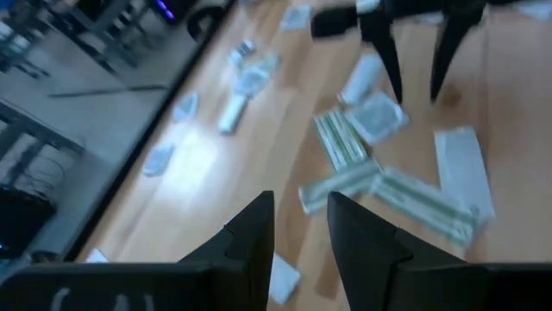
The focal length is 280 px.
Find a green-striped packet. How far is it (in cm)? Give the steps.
Location: (340, 141)
Edge pixels: (323, 146), (353, 131)
Apparent size = √((353 - 323)² + (146 - 131)²) = 34 px
Actual size ≈ 3.8 cm
Depth = focal length × actual size / apparent size = 280 × 3.8 / 34 = 31.3 cm
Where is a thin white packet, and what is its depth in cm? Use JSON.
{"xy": [378, 117], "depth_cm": 31.5}
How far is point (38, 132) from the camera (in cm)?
264.2
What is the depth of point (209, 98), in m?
0.504
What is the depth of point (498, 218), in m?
0.216
